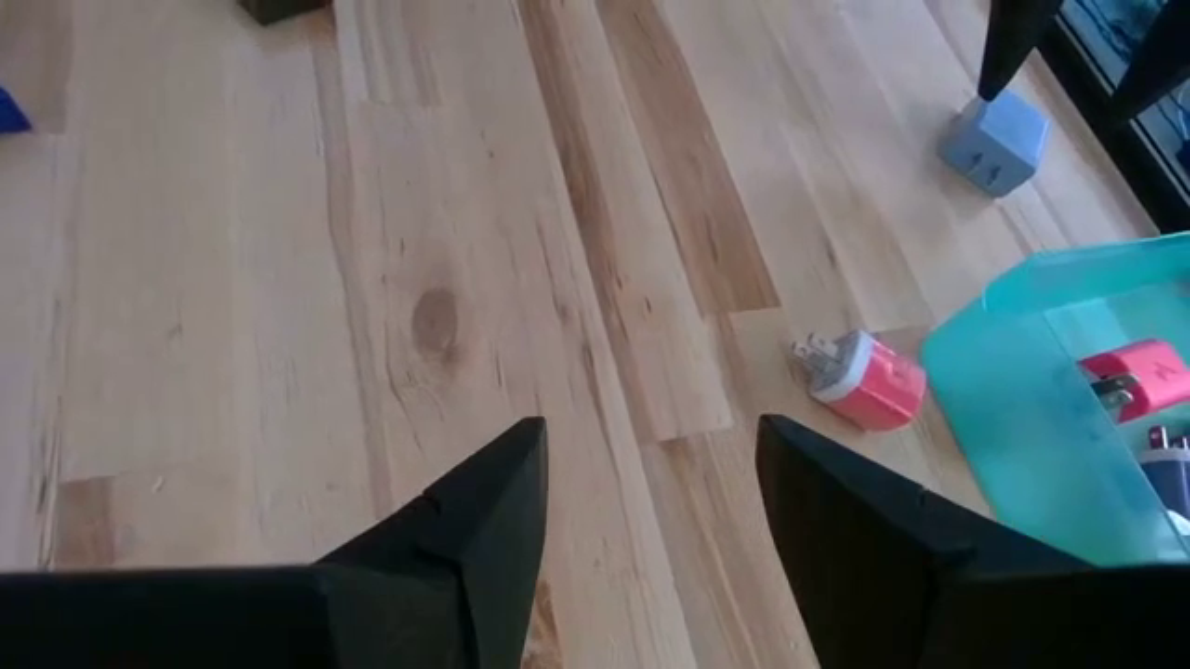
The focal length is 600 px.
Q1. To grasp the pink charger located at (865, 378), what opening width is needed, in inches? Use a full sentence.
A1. To grasp the pink charger located at (865, 378), the gripper must open about 1.3 inches.

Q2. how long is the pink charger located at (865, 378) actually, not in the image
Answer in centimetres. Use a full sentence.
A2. At full length, the pink charger located at (865, 378) measures close to 5.2 centimetres.

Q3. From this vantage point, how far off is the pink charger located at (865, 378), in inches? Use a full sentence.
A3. From the lens, the pink charger located at (865, 378) is about 9.4 inches away.

